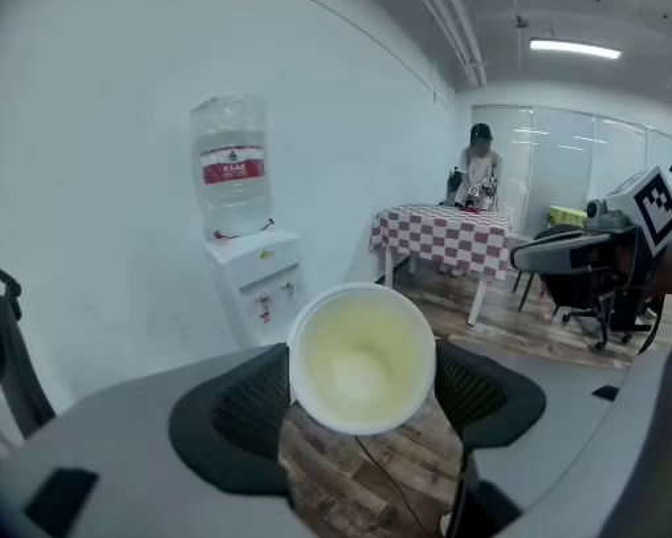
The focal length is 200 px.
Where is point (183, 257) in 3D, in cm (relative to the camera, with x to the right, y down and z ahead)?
(-58.5, -3.2, 68.5)

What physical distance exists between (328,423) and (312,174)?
1.096 meters

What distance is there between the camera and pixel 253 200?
2.026 ft

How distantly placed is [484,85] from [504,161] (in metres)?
1.412

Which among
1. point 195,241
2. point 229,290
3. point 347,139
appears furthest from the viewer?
point 347,139

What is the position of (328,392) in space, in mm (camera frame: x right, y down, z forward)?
(-5, 60, 90)

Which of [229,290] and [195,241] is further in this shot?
[195,241]

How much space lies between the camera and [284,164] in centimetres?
87.2

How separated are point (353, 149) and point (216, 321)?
1.236 m

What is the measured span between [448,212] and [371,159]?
2.282 ft

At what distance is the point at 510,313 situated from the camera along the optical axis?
1.263 metres

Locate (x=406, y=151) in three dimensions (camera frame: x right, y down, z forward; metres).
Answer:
(0.650, -1.112, 1.626)

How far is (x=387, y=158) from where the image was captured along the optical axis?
1.445m

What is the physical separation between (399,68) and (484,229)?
162.7 cm

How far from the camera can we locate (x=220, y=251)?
614 mm

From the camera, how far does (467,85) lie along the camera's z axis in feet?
7.286

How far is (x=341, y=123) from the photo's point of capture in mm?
1021

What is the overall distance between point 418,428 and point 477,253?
1010 mm

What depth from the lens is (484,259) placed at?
101.0cm

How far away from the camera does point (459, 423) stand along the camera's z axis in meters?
0.063

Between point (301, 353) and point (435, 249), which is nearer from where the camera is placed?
point (301, 353)

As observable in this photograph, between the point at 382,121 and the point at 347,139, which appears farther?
the point at 382,121

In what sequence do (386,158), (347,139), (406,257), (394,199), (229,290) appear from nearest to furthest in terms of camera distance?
(229,290), (347,139), (386,158), (394,199), (406,257)
